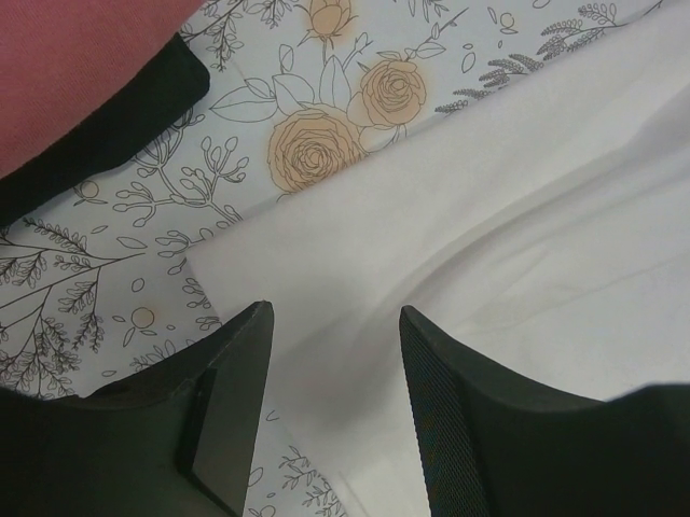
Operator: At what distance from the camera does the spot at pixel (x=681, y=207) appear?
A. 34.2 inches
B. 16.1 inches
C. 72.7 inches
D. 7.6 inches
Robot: D
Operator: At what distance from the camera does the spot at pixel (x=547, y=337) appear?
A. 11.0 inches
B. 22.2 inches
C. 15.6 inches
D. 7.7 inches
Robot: D
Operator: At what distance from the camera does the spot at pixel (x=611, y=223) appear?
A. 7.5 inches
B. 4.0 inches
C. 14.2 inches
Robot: A
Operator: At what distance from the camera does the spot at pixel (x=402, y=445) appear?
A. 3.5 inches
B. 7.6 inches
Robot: B
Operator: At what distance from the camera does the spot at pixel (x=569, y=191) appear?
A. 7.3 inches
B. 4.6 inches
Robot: A
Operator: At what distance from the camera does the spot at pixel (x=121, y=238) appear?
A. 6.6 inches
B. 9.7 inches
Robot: A
